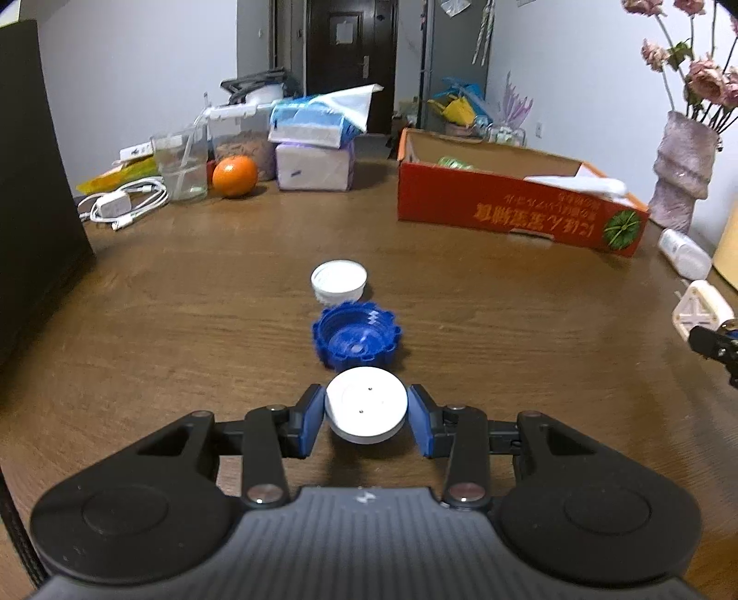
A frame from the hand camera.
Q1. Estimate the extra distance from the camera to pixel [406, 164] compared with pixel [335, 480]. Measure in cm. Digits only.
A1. 17.8

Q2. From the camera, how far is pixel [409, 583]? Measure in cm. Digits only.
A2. 3.8

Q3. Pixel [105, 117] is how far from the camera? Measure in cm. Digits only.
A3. 202.0

